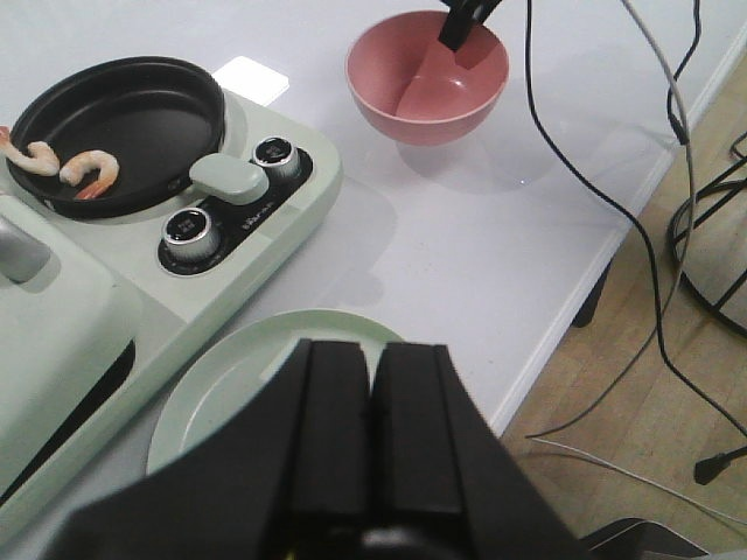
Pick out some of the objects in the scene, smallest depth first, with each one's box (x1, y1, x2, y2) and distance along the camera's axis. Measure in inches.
1. light green plate: [147, 309, 402, 473]; 15.3 in
2. shrimp: [60, 150, 119, 200]; 17.2 in
3. shrimp: [0, 126, 60, 176]; 17.3 in
4. black frying pan: [8, 57, 225, 218]; 19.2 in

